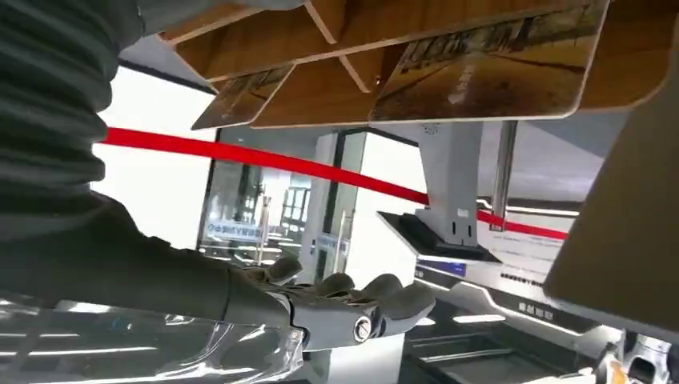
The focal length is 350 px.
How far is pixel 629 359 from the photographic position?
1.390m

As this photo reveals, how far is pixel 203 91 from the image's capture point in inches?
119.38
